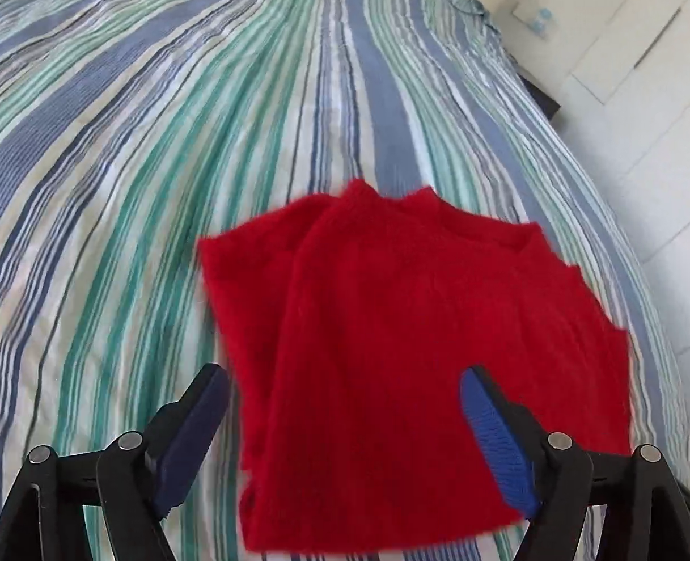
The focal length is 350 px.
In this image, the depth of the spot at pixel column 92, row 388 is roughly 138 millimetres.
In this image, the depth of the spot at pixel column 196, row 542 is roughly 123 millimetres.
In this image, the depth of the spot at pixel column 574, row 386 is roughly 258 millimetres.
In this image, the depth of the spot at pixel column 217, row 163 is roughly 245 millimetres.
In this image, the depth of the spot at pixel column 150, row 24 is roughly 336 millimetres.
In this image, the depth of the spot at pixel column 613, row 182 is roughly 1193 millimetres.
